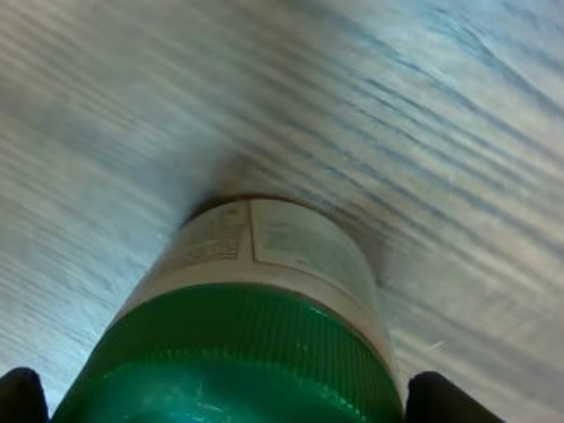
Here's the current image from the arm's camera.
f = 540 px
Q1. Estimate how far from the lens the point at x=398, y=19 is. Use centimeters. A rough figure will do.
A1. 15 cm

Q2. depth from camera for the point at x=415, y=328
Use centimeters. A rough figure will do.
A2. 17 cm

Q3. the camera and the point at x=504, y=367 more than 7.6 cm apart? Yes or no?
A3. yes

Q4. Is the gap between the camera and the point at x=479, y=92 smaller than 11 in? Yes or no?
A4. yes

